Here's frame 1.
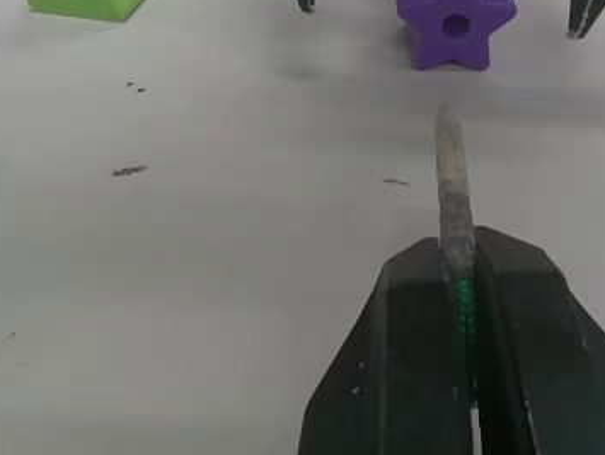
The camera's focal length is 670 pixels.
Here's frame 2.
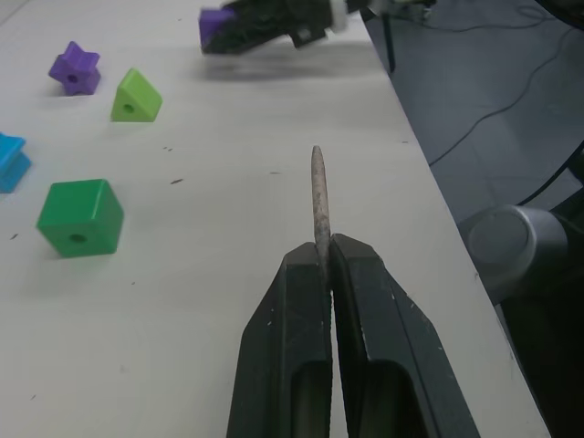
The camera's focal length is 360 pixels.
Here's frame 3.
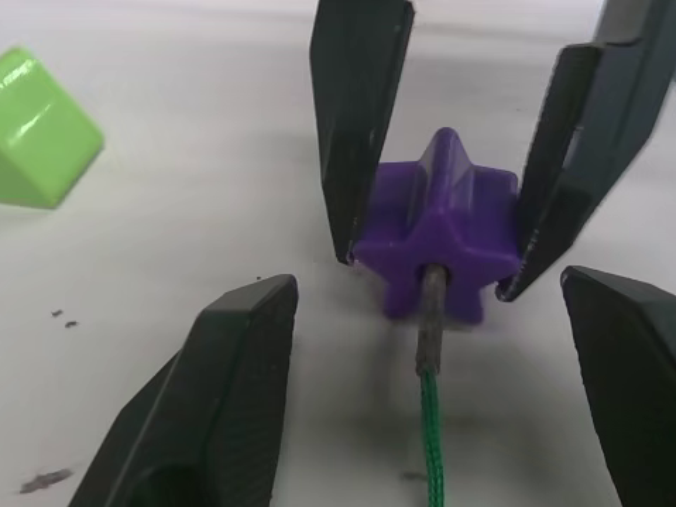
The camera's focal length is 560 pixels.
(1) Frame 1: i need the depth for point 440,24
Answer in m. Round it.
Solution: Approx. 0.18 meters
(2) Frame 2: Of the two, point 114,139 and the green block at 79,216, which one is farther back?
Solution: Point 114,139
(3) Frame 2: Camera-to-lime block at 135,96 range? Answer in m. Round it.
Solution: Approx. 0.26 meters
